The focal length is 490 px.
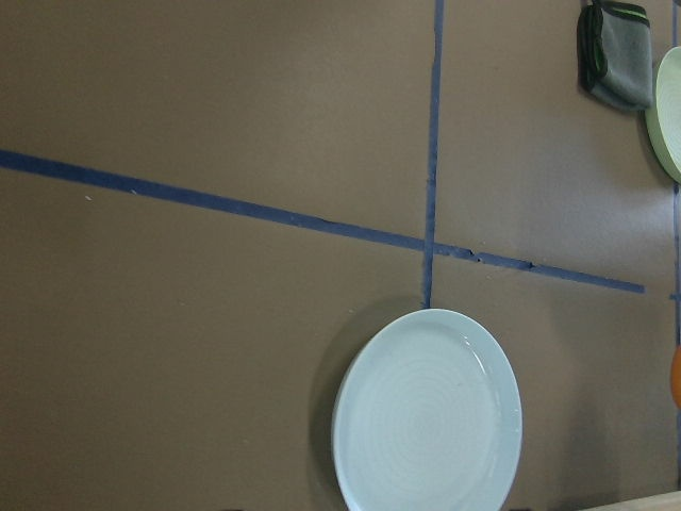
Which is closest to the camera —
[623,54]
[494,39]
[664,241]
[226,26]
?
[226,26]

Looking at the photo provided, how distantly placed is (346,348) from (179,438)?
0.132 meters

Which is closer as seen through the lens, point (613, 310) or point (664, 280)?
point (613, 310)

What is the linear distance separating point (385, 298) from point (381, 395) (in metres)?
0.075

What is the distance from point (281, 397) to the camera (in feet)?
1.140

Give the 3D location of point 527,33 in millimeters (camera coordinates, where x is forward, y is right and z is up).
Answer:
(512, 193, 233)

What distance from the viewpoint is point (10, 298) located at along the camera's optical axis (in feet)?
0.896

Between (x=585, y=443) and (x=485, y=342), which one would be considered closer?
(x=485, y=342)

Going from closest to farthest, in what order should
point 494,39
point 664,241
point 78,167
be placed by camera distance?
point 78,167 < point 494,39 < point 664,241

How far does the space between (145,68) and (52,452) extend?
23.8 cm

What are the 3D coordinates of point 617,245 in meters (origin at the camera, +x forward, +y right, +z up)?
(0.562, 0.314, 0.015)

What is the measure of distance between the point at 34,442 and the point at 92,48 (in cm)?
23.4

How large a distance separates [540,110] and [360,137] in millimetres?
230

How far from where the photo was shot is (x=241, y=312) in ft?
1.109

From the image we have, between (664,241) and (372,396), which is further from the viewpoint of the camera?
(664,241)

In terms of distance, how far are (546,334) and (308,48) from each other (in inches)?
13.67

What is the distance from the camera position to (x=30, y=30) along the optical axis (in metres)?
0.287

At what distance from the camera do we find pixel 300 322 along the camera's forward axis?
14.14 inches

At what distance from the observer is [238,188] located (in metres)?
0.344

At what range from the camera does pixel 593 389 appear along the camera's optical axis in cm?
51.9

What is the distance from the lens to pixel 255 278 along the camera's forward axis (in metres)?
0.345

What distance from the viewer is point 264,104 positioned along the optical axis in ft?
1.177

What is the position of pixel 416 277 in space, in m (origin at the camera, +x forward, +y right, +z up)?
(0.415, 0.063, -0.016)
